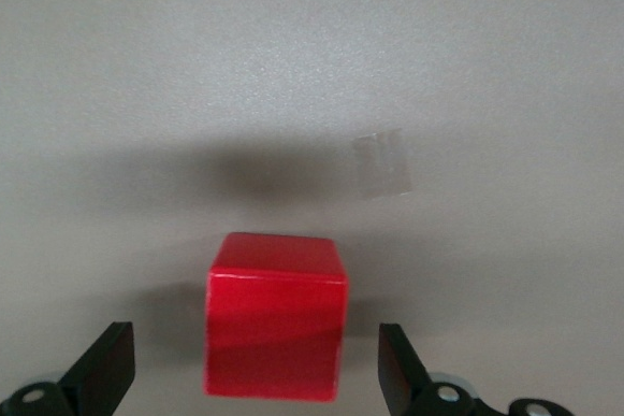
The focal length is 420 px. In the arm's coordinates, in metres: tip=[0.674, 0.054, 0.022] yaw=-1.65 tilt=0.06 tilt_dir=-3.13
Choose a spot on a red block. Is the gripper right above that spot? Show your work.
Red block: pixel (277, 317)
Spot straight below the gripper: (257, 333)
Error right in the image ≈ 0.009 m
Error up in the image ≈ 0.015 m
Image right, in the arm's axes = (cos(yaw), sin(yaw)) = (cos(-1.65), sin(-1.65)) = (-0.079, -0.997)
Image up, in the arm's axes = (-sin(yaw), cos(yaw)) = (0.997, -0.079)
Move = error right * image right + error up * image up = 0.009 * (-0.079, -0.997) + 0.015 * (0.997, -0.079) = (0.014, -0.010) m
New position = tip + move = (0.674, 0.054) + (0.014, -0.010) = (0.688, 0.044) m
Length of the move = sqrt(0.014^2 + (-0.010)^2) = 0.017 m
Lined up (within 0.02 m)? 0.017 < 0.02, so yes
